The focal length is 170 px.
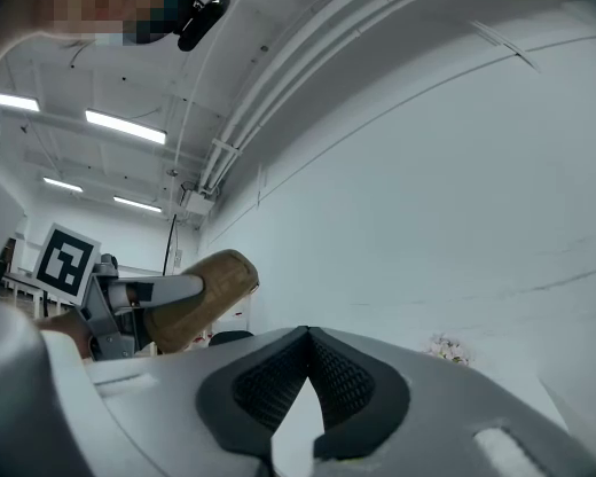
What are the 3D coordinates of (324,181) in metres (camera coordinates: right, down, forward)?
(0.181, -0.390, 1.149)

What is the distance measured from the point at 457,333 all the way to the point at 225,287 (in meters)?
0.74

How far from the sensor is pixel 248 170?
98.45 inches

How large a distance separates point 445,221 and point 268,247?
1.31m

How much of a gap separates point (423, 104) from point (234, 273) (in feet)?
3.80

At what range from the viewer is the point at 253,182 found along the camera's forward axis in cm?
219.1

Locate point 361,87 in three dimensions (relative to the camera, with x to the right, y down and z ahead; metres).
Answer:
(0.486, -1.211, 1.086)

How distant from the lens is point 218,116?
2216 mm

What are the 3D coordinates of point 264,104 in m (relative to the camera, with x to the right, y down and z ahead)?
(-0.316, -1.200, 1.344)

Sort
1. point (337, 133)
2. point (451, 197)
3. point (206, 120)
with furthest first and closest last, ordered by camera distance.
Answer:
point (206, 120) → point (337, 133) → point (451, 197)

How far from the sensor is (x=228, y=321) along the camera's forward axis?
145.0cm

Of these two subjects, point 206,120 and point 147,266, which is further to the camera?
point 147,266

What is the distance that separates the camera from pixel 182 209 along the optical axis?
13.073 ft

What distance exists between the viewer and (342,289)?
866mm

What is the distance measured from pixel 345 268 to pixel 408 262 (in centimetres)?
32.7

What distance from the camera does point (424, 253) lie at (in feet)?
1.95

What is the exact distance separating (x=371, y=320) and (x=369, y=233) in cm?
41.7

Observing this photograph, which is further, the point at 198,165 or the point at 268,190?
the point at 198,165

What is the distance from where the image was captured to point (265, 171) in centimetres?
201.2

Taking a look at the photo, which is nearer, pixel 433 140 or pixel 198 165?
pixel 433 140

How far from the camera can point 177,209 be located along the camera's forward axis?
3950 millimetres

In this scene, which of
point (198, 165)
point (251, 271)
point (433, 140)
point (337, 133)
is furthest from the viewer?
point (198, 165)

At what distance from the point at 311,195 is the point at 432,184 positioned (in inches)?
30.98
